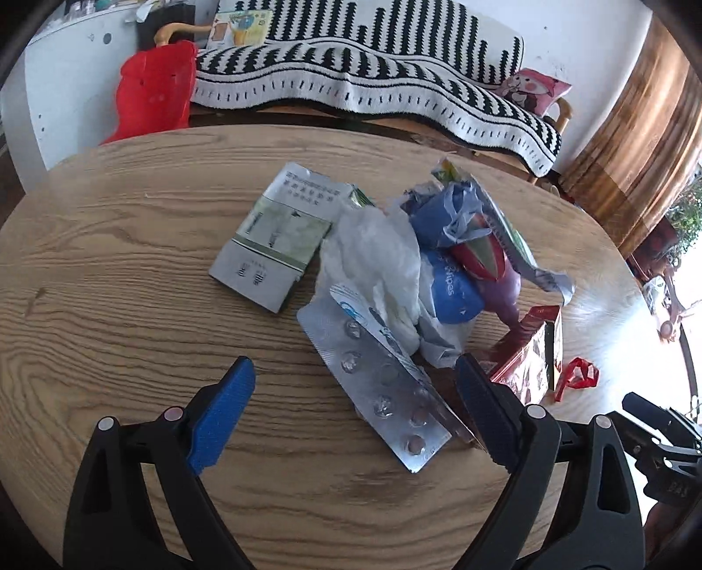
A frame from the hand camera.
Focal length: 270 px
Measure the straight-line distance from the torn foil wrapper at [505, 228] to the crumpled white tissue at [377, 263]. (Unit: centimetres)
7.2
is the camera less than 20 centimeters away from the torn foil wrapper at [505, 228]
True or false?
true
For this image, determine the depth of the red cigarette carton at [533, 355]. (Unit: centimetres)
12.5
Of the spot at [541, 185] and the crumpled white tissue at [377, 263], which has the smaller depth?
crumpled white tissue at [377, 263]
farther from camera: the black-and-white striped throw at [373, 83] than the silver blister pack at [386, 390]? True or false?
true
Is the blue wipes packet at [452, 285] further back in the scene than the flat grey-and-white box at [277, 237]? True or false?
false
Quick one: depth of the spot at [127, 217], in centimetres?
18.2
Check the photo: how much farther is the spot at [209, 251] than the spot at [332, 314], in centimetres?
4.9
